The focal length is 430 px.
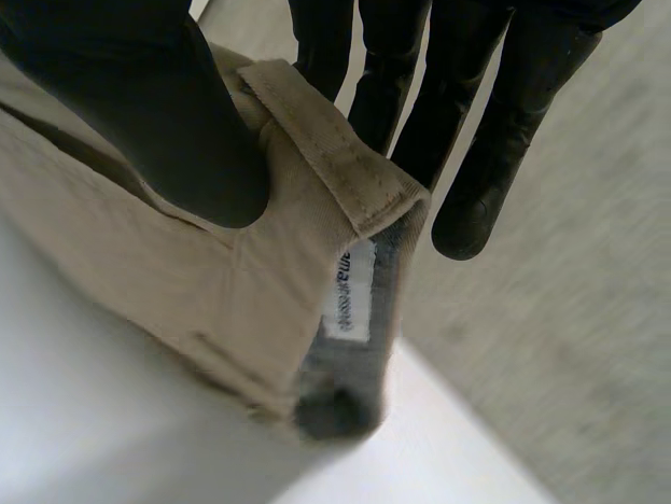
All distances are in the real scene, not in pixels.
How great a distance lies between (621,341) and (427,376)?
26.1 centimetres

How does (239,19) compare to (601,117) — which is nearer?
(601,117)

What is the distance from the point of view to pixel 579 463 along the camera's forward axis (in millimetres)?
574

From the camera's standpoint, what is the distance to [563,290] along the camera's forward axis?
579mm

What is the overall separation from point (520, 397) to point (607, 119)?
39.7cm

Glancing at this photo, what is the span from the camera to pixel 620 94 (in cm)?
54.5

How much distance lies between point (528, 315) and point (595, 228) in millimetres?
145

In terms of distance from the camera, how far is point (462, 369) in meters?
0.642

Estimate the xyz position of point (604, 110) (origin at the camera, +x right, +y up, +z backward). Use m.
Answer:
(0.353, 0.186, -0.554)

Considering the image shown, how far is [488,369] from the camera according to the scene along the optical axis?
0.625 meters

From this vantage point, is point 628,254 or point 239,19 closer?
point 628,254

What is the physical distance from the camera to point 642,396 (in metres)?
0.542

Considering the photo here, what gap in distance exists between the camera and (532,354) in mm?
598

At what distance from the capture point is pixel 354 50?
70.8 centimetres

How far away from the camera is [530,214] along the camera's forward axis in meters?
0.596

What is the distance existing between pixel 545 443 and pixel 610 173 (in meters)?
0.376

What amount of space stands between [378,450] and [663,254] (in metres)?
0.428

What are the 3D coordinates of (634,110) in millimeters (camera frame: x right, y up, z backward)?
(382, 181, -539)

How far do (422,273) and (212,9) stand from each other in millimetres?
682

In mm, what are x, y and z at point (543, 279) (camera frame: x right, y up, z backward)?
(288, -38, -590)
